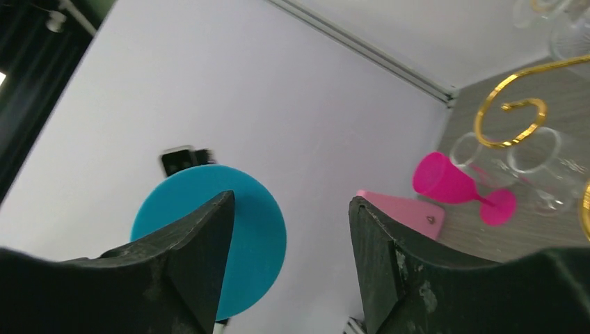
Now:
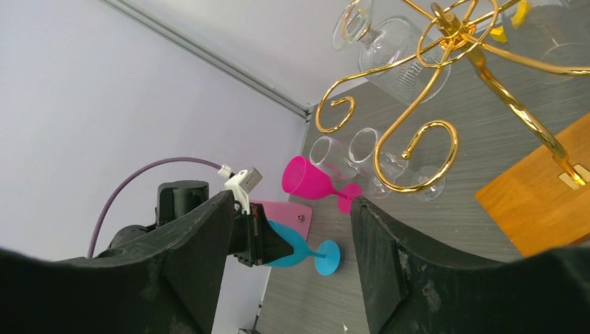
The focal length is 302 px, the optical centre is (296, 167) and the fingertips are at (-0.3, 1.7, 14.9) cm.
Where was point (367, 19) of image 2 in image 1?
out of view
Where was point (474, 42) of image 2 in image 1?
out of view
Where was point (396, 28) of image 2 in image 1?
out of view
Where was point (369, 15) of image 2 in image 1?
out of view
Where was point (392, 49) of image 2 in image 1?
out of view
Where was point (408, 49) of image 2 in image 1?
out of view
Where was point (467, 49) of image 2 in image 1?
out of view
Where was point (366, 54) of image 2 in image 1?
[569, 29]
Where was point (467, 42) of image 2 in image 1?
out of view
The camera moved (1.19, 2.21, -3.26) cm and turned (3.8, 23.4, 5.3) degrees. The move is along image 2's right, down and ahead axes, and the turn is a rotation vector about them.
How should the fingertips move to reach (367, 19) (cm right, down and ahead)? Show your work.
Match in image 1: out of view, so can't triangulate
Estimated depth ~ 27.3 cm
Right of the camera = (x - centre x) * depth / focal length = (367 - 296) * 27.3 / 302 = 6.4 cm
Down from the camera = (y - centre y) * depth / focal length = (19 - 167) * 27.3 / 302 = -13.4 cm
Offset = (right, down, depth) - fingertips = (6.4, -13.4, 27.3) - (-0.3, 1.7, 14.9) = (6.7, -15.1, 12.4) cm
Would the fingertips close on that exact spot? no
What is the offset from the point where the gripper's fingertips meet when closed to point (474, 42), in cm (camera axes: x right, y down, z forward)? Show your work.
Match in image 1: out of view, so can't triangulate
Estimated depth ~ 20.0 cm
Right of the camera ~ 12.0 cm
Down from the camera ~ -8.4 cm
Offset = (right, down, depth) - fingertips = (12.0, -8.4, 20.0) - (-0.3, 1.7, 14.9) = (12.3, -10.1, 5.1) cm
Would the fingertips close on that exact spot? no
